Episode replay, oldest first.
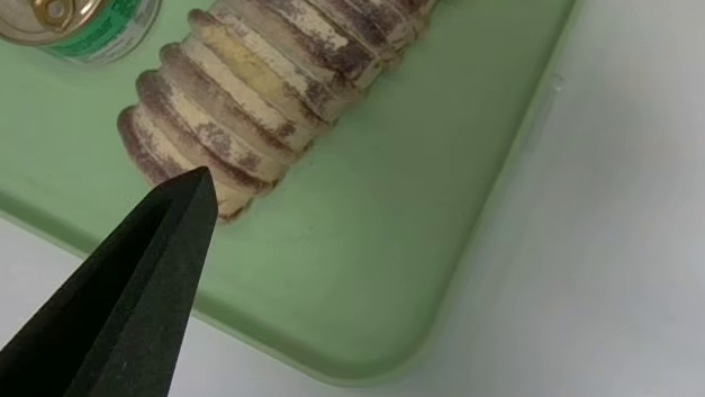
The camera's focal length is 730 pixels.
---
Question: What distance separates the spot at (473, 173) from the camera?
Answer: About 10.8 inches

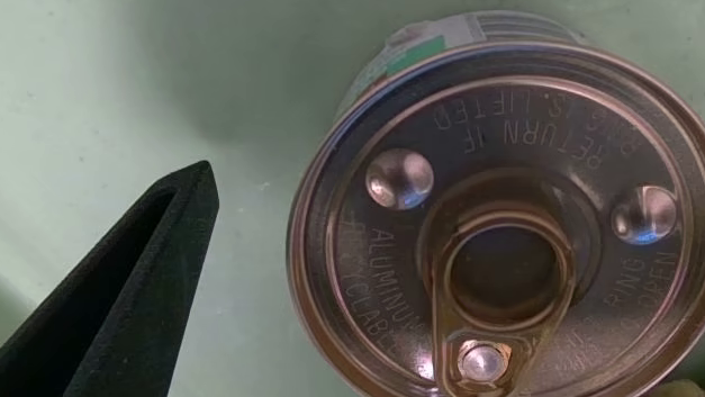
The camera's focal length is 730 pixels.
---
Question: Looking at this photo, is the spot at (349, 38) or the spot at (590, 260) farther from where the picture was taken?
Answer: The spot at (349, 38)

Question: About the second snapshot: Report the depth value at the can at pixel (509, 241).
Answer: About 4.2 inches

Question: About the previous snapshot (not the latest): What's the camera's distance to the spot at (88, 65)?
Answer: About 12.8 inches

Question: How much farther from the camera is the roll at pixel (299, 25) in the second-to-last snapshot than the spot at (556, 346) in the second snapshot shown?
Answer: 5.7 inches

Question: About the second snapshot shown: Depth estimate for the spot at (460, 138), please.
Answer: About 3.9 inches

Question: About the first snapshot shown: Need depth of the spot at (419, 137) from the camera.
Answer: About 11.1 inches

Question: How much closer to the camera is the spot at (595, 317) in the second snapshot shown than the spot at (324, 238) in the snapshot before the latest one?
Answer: 6.9 inches

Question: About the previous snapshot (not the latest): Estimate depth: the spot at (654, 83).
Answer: About 10.4 inches

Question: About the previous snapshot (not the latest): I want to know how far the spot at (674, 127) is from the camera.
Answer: About 10.2 inches

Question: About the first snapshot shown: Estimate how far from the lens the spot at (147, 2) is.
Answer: About 12.3 inches

